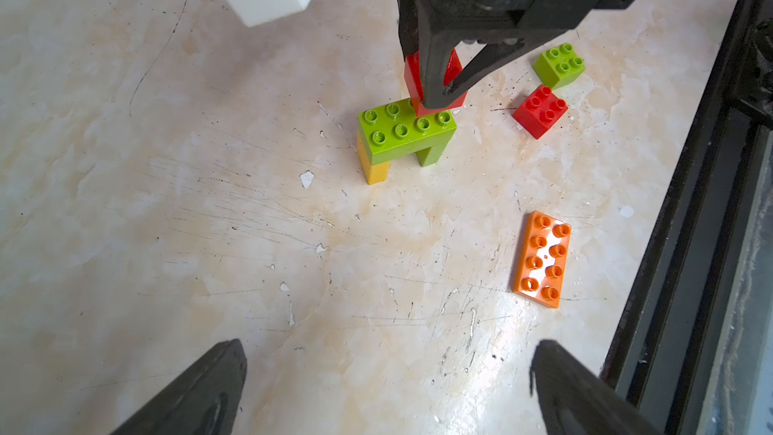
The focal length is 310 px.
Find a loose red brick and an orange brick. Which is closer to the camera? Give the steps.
Loose red brick: pixel (541, 110), depth ≈ 27.5 cm
Orange brick: pixel (542, 265), depth ≈ 23.5 cm
Compare the depths: 23.5 < 27.5
Answer: orange brick
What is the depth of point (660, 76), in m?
0.321
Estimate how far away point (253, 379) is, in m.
0.209
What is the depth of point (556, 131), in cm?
29.0
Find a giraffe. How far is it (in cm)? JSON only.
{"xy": [403, 134], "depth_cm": 21.0}
